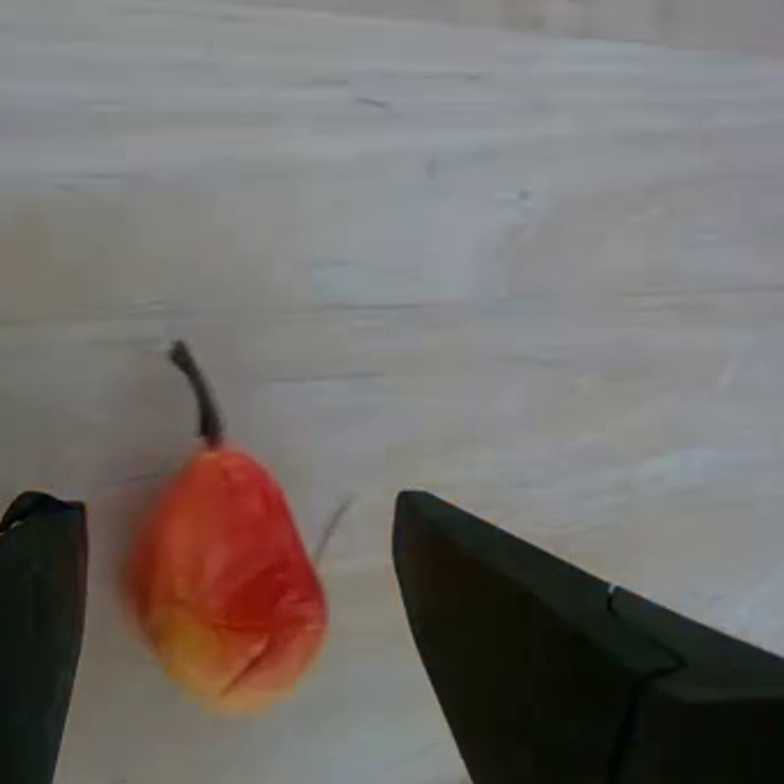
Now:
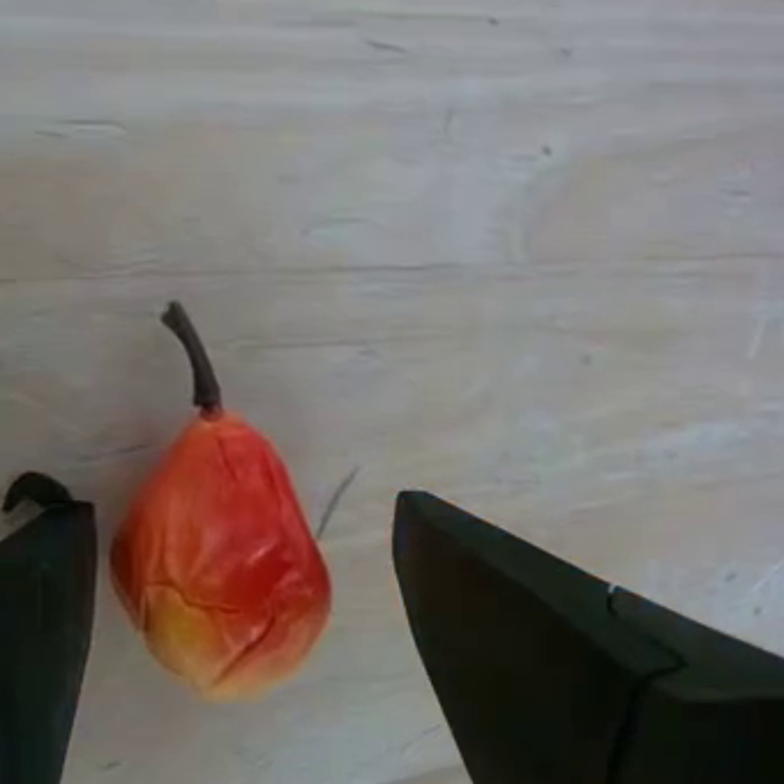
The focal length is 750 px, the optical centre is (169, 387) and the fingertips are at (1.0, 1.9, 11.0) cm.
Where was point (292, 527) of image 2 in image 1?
[292, 550]
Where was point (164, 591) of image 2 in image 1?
[172, 610]
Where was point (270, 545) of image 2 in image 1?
[272, 567]
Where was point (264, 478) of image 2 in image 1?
[263, 504]
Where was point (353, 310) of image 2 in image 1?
[347, 345]
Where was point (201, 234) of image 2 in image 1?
[205, 277]
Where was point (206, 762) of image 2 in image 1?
[214, 774]
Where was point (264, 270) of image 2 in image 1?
[262, 310]
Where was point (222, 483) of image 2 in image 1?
[225, 509]
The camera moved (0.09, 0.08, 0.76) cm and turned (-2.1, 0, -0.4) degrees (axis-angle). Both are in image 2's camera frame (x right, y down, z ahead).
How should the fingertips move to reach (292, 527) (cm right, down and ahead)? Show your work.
Same point in image 1: (292, 550)
Lens distortion: small
Without the rotation = (292, 550) rotated by (2.1, 0, 0.4) degrees = (290, 522)
Disparity in y = 522 - 527 = -5 px, too small to triangulate
Depth by eye ~ 9.7 cm
Right of the camera = (x - centre x) * depth / focal length = (292 - 169) * 9.7 / 750 = 1.6 cm
Down from the camera = (y - centre y) * depth / focal length = (527 - 387) * 9.7 / 750 = 1.8 cm
From the fingertips = (right, down, depth) - fingertips = (1.6, 1.8, 9.7) - (1.0, 1.9, 11.0) = (0.6, -0.1, -1.3) cm
Between the fingers? yes
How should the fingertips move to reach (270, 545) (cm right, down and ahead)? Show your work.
Same point in image 1: (272, 567)
Lens distortion: small
Without the rotation = (272, 567) rotated by (2.1, 0, 0.4) degrees = (270, 539)
Disparity in y = 539 - 545 = -6 px, too small to triangulate
Depth by eye ~ 9.4 cm
Right of the camera = (x - centre x) * depth / focal length = (270 - 169) * 9.4 / 750 = 1.3 cm
Down from the camera = (y - centre y) * depth / focal length = (545 - 387) * 9.4 / 750 = 2.0 cm
From the fingertips = (right, down, depth) - fingertips = (1.3, 2.0, 9.4) - (1.0, 1.9, 11.0) = (0.3, 0.1, -1.6) cm
Between the fingers? yes
